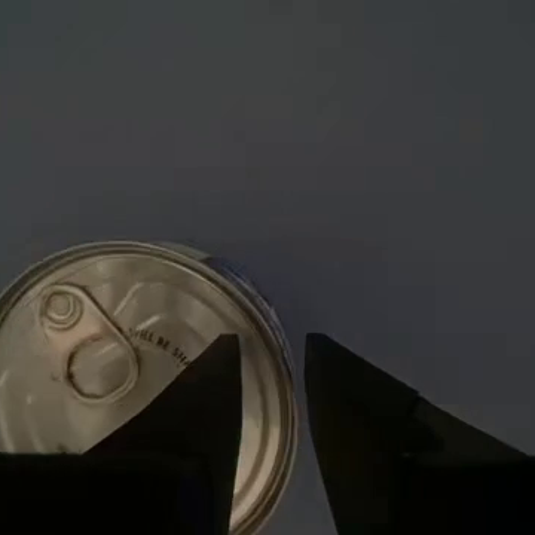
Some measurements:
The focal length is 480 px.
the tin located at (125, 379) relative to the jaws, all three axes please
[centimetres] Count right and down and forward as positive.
(-3.3, 0.5, -0.4)

